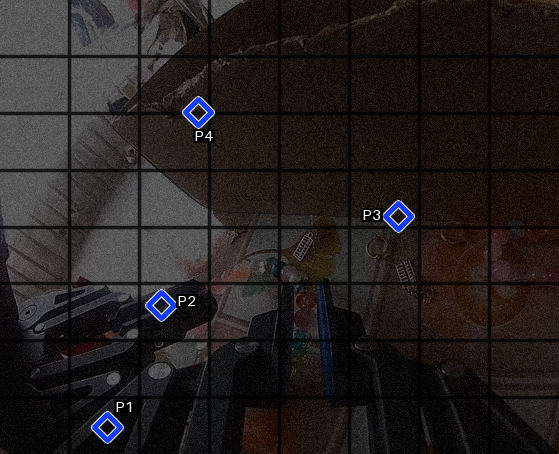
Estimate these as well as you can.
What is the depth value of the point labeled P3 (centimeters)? roughly 16.5 centimetres
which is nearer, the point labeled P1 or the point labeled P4 the point labeled P1
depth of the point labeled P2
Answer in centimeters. roughly 14.8 centimetres
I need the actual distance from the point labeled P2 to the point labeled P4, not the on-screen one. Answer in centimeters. roughly 10.8 centimetres
